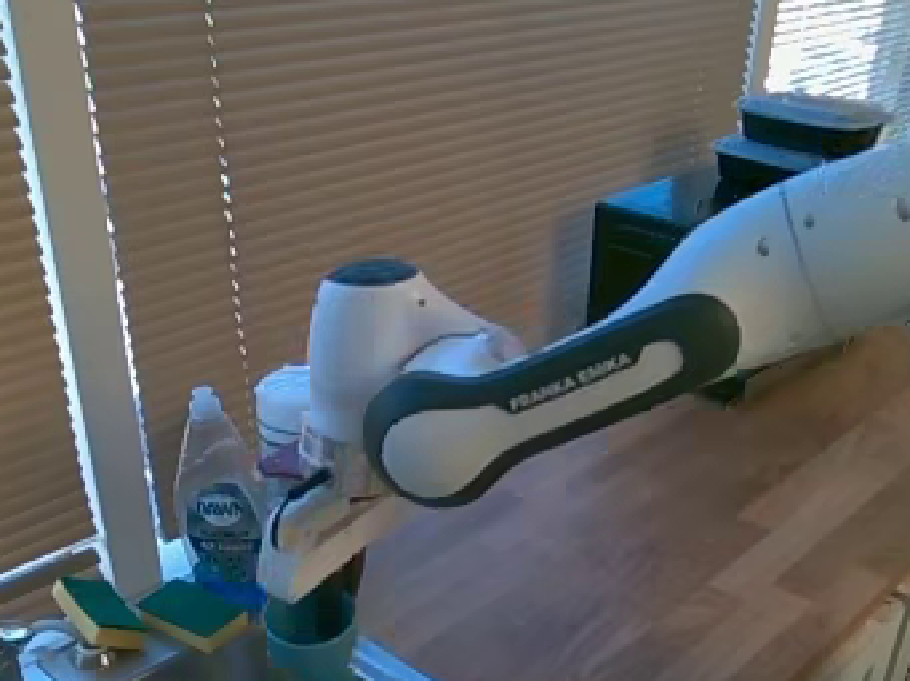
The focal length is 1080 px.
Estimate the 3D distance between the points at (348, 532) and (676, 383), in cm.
32.4
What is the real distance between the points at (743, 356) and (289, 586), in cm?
38.4
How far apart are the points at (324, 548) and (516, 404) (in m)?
0.240
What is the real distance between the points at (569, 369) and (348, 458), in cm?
22.2
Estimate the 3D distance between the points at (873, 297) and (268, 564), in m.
0.477
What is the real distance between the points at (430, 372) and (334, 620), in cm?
31.1
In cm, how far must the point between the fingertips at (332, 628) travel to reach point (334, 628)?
1.6
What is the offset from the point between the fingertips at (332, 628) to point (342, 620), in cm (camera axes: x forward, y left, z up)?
-1.5, -1.1, 0.9
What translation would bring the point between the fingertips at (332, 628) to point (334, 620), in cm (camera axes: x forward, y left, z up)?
-2.3, -0.4, 1.0
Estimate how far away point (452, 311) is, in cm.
80.9
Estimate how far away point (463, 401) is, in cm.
71.6
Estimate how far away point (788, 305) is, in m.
0.682
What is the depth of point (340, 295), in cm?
79.6
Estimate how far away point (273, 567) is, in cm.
85.7
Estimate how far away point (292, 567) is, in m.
0.847
